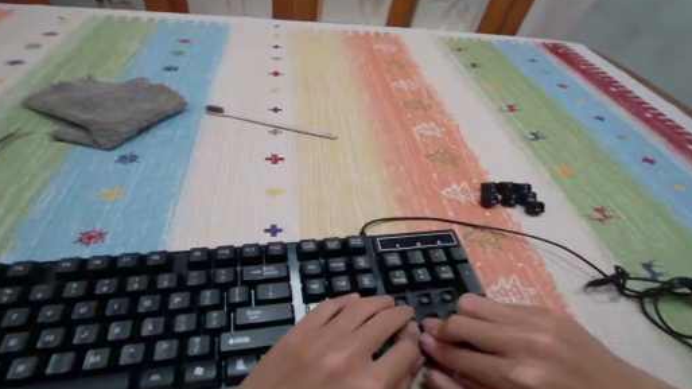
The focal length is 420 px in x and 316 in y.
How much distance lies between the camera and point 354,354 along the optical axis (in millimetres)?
249

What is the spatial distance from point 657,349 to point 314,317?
0.918 ft

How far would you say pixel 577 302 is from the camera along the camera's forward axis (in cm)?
36.5

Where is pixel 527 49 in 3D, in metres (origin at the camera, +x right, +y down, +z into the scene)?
(0.364, -0.385, 0.790)

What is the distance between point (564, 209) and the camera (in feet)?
1.475

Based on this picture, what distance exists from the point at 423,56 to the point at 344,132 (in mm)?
329

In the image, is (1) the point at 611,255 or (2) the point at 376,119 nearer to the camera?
(1) the point at 611,255

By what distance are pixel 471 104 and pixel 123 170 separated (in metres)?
0.462

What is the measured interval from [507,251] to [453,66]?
46.4cm

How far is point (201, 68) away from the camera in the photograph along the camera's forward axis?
587 mm

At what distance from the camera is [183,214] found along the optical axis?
0.391 m

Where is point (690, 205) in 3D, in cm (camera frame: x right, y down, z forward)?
(40.0, 1.7, 48.0)

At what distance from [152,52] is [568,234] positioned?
64.2 cm

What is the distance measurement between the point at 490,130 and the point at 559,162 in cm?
9.9

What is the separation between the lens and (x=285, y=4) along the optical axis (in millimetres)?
2004

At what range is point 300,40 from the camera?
2.294ft

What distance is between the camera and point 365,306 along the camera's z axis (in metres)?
0.283

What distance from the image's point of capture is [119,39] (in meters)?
0.630

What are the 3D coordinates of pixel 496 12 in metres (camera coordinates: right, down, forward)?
(0.801, -1.280, 2.056)
